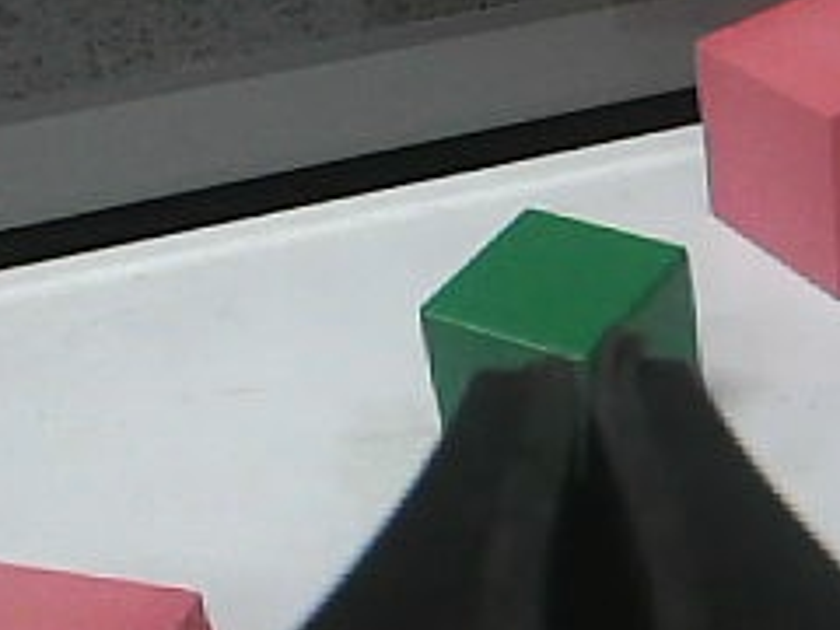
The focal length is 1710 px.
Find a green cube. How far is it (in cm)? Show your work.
Position in the image: (561, 323)
Edge pixels: (422, 333), (687, 268)
Apparent size = sqrt((687 - 422)^2 + (333 - 268)^2) = 273 px
Physical size: about 6.5 cm
Distance from the camera = focal length * physical size / apparent size = 1710 * 6.5 / 273 = 40.7 cm
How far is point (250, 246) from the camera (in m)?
0.532
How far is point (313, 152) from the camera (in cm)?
55.4
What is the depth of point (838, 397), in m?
0.438
